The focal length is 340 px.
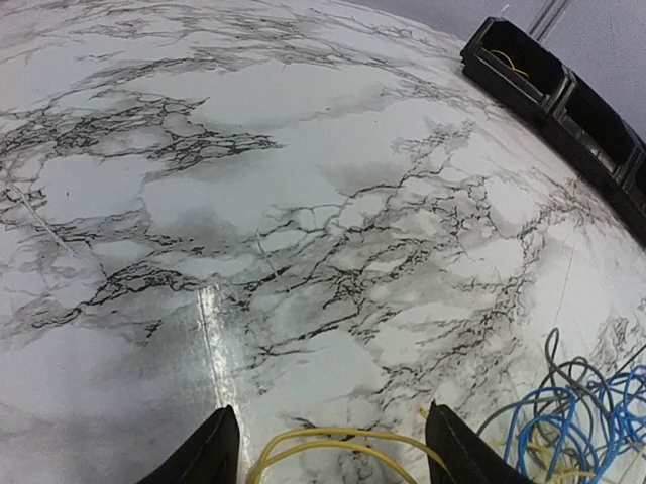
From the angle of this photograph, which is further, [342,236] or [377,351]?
[342,236]

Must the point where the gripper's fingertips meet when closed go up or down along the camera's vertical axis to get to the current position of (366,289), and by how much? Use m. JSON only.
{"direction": "up", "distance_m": 0.036}

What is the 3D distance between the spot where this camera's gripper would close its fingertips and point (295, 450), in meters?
0.020

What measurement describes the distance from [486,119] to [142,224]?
310mm

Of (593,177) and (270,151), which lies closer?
(270,151)

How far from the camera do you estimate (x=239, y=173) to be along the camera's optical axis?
0.511 feet

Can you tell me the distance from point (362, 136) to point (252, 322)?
0.137m

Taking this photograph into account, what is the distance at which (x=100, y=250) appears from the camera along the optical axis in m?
0.113

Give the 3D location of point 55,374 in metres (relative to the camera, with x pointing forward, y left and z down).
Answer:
(0.084, 0.093, 0.043)

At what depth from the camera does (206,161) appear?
15.4 centimetres

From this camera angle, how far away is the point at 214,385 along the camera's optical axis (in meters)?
0.104

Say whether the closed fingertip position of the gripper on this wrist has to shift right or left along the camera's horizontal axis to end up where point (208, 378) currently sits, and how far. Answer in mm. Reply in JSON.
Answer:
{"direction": "left", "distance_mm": 42}

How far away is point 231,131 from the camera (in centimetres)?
17.0

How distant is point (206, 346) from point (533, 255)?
0.203 metres

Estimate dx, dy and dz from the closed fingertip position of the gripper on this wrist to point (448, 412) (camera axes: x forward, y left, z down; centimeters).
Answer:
(-1.0, -3.2, -0.8)

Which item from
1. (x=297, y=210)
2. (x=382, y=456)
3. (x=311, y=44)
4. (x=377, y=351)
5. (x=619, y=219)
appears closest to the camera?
(x=382, y=456)

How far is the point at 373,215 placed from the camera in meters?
0.169

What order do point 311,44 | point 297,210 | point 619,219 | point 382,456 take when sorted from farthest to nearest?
point 619,219 > point 311,44 > point 297,210 > point 382,456

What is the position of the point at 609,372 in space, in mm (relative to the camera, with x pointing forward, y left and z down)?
(170, -193, 85)

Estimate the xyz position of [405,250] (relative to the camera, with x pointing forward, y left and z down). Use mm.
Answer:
(163, -37, 1)

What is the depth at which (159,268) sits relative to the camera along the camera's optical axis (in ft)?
0.389

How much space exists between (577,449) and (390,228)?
0.165m

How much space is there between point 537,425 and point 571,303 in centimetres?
9.9

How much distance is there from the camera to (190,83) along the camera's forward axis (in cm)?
18.3

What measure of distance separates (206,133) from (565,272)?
252mm

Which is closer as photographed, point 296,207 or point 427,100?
point 296,207

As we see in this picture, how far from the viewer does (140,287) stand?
0.112 meters
